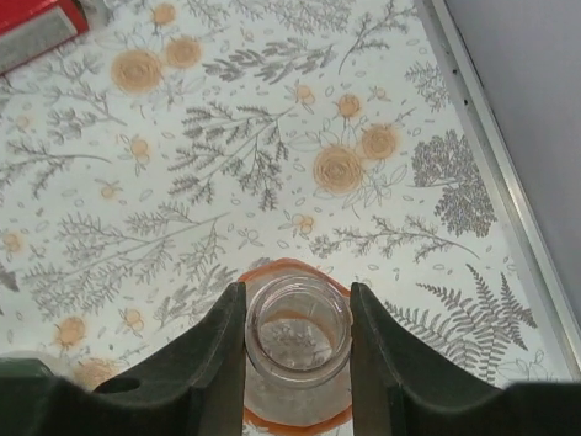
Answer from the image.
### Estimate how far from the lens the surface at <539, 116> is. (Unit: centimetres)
~38.0 centimeters

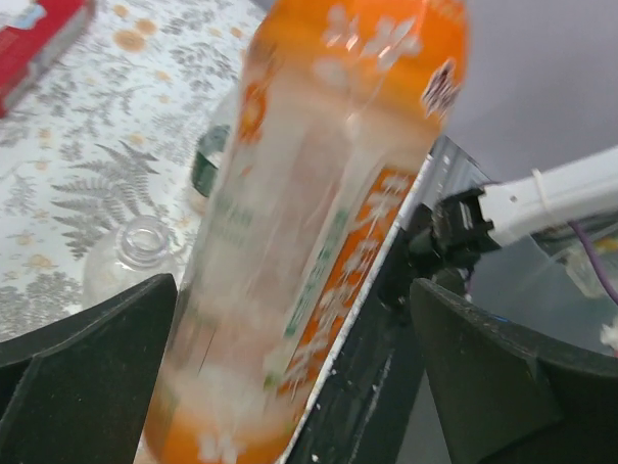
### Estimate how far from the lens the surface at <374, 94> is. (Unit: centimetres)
~9.8 centimeters

